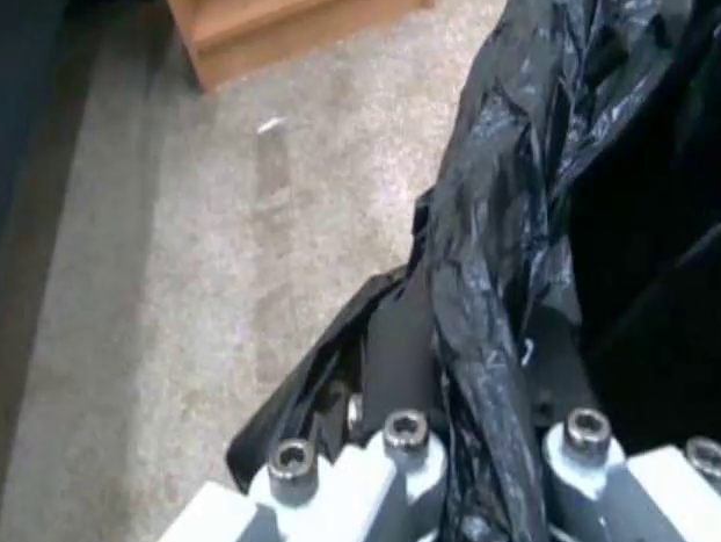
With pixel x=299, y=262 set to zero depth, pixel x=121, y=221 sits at 5.3 in.
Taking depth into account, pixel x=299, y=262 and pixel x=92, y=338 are 10.7 in apart.
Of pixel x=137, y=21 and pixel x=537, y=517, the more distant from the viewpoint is pixel x=137, y=21.
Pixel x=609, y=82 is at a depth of 4.9 in.
